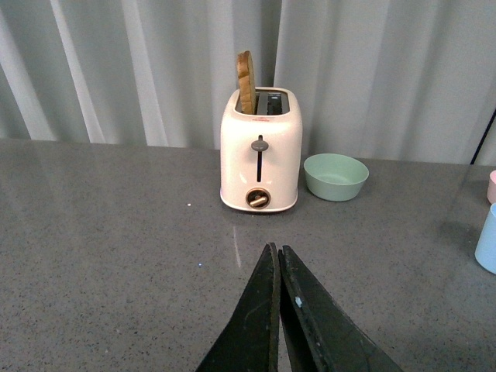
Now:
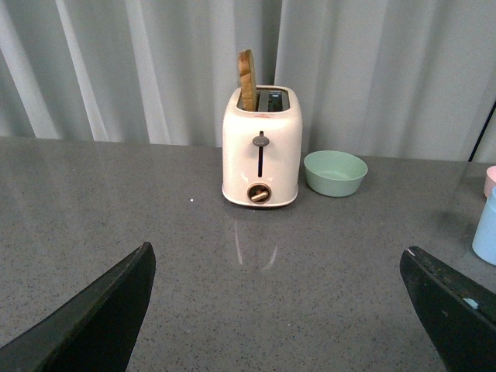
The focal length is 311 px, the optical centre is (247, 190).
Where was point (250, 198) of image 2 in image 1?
[249, 203]
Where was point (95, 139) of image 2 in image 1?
[91, 140]
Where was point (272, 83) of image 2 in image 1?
[271, 84]
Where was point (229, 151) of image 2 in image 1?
[227, 155]
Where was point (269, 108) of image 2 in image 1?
[268, 111]
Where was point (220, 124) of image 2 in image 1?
[218, 126]
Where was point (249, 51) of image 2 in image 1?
[247, 52]
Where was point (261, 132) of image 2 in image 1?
[260, 136]
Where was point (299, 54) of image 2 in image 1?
[299, 55]
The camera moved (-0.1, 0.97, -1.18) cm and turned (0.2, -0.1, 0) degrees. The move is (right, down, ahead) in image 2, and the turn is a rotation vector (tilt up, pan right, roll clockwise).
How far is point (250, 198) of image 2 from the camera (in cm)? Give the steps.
Match in image 1: (249, 203)
Lens distortion: small
With the camera's turn undone = (249, 203) rotated by (-0.2, 0.1, 0) degrees = (250, 204)
Disparity in y = 204 − 198 = 6 px, too small to triangulate
Depth ≈ 51.2 cm
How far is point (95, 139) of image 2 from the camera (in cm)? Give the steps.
Match in image 1: (91, 140)
Lens distortion: small
With the camera's turn undone = (91, 140) rotated by (-0.2, 0.1, 0) degrees = (92, 141)
Disparity in x = 92 − 95 = -3 px, too small to triangulate
Depth ≈ 79.3 cm
